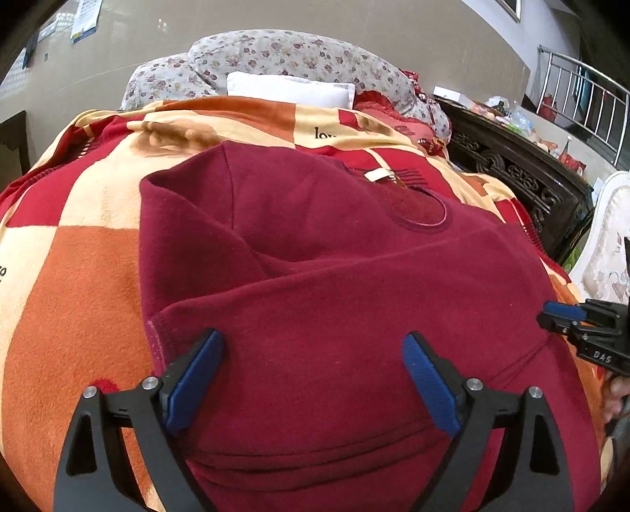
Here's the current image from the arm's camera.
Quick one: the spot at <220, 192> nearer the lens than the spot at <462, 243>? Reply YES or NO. YES
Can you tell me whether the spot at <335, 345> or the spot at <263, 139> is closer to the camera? the spot at <335, 345>
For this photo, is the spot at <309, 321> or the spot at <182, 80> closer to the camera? the spot at <309, 321>
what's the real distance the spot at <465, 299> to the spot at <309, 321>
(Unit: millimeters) 114 millimeters
